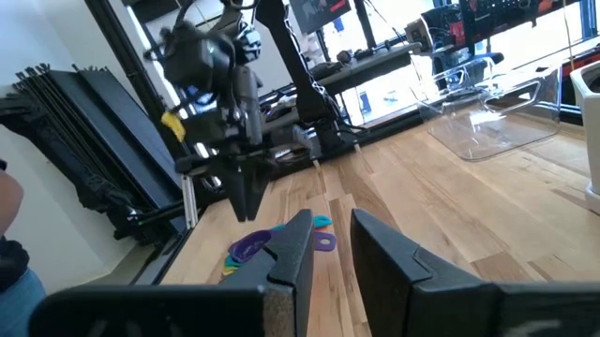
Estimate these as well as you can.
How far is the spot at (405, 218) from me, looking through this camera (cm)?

The spot at (405, 218) has a depth from the camera of 42.3 cm.

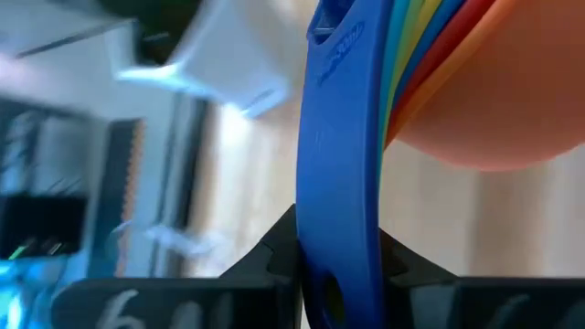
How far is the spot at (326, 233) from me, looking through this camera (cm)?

The spot at (326, 233) has a depth from the camera of 6.7 cm.

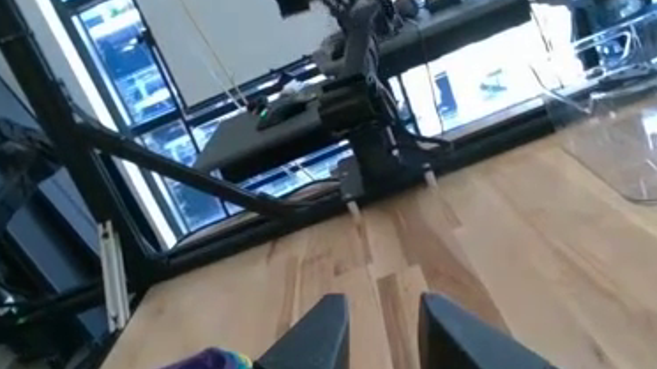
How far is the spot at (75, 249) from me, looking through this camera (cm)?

The spot at (75, 249) has a depth from the camera of 295.4 cm.

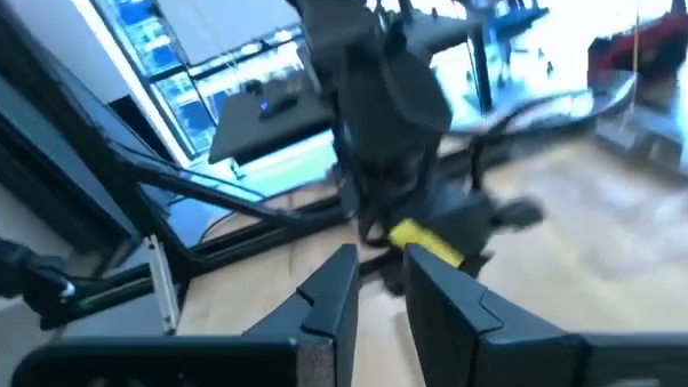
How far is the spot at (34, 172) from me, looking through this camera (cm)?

The spot at (34, 172) has a depth from the camera of 230.1 cm.

